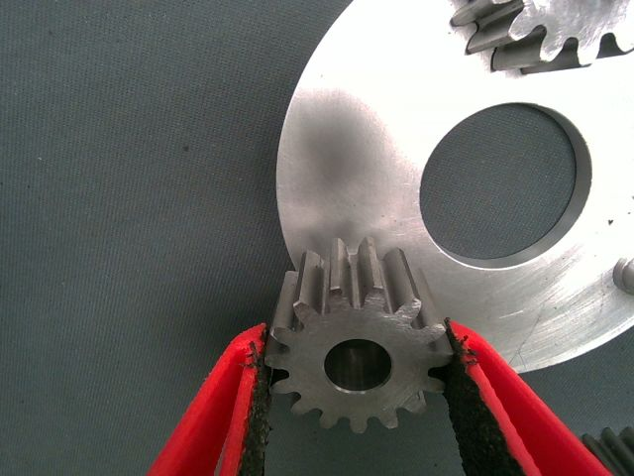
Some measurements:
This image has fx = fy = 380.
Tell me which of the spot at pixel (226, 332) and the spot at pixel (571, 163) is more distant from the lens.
spot at pixel (226, 332)
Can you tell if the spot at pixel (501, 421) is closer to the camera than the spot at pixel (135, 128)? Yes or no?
yes
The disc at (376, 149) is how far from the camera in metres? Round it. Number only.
0.11
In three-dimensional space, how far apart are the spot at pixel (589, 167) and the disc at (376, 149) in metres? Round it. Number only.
0.06
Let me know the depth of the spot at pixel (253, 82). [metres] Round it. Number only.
0.11
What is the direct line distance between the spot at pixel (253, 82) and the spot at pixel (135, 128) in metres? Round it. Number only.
0.04
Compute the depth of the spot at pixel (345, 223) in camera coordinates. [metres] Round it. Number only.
0.12
